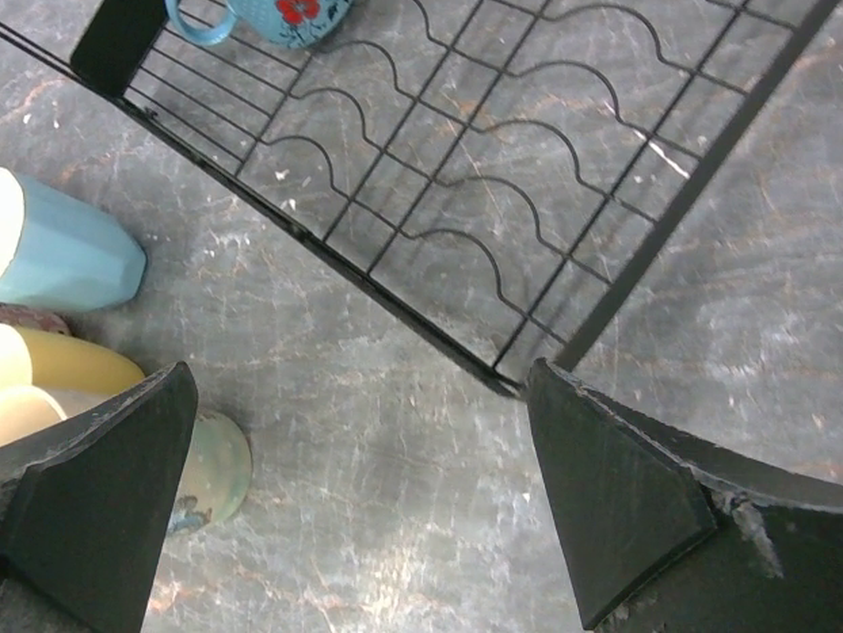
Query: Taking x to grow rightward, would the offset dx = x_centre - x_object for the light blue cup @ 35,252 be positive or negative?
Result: Positive.
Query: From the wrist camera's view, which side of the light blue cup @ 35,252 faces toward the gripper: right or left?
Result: Right.
